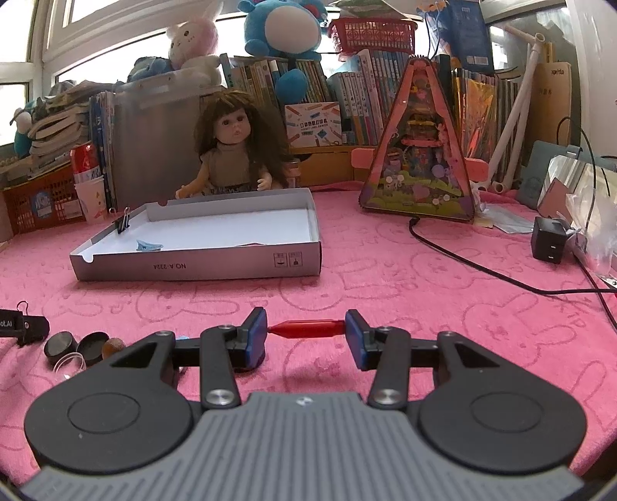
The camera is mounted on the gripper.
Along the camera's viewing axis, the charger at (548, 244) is 25.5 cm out.
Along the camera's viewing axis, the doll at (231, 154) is 50.1 cm out.
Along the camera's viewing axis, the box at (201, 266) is 26.8 cm out.
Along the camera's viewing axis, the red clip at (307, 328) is 14.0 cm out.
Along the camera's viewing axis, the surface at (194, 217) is 46.4 cm out.
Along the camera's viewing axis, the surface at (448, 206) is 39.5 cm out.
